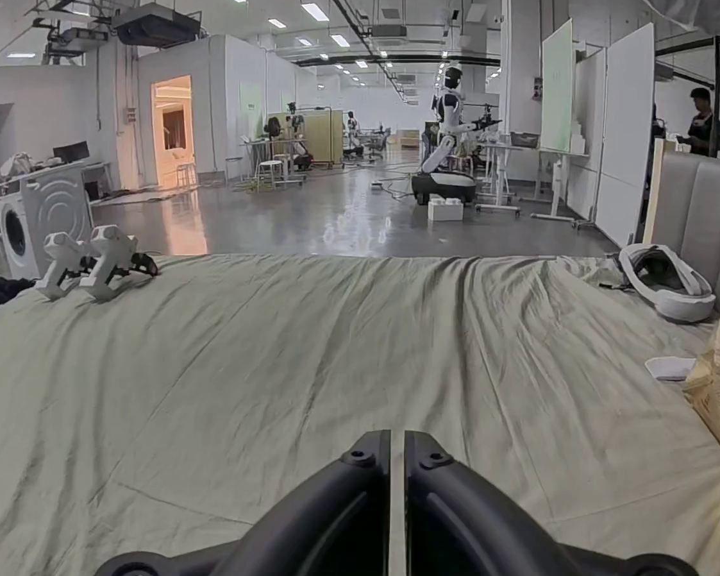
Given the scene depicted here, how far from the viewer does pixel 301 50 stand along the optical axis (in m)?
6.351

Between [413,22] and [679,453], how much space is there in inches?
311.15

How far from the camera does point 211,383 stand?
50.1 cm

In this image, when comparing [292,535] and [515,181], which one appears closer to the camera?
[292,535]

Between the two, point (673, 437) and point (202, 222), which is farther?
point (202, 222)

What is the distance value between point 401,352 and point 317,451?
227mm

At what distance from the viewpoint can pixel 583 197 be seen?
3248mm

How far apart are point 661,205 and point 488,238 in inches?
82.45

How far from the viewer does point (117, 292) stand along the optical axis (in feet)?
2.715

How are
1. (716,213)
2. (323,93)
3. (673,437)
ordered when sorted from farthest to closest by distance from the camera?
(323,93), (716,213), (673,437)

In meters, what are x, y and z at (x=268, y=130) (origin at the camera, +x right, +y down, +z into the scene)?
(-1.633, -2.728, 5.911)

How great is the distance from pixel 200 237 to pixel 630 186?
389.5cm

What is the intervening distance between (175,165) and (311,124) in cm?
295.3

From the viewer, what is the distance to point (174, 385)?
495 millimetres

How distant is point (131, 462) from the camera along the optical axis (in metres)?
0.354

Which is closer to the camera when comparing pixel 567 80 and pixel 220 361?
pixel 220 361

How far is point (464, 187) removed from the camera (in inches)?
144.58

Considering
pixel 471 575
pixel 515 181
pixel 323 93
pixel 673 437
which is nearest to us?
pixel 471 575

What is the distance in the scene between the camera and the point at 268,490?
0.338 meters

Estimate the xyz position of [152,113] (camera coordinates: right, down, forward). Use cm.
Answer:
(-432.0, -349.3, 619.5)

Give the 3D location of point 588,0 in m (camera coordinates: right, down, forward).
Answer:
(3.898, -5.161, 4.235)

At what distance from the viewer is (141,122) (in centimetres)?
626.4

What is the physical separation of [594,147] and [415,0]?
5.379 metres
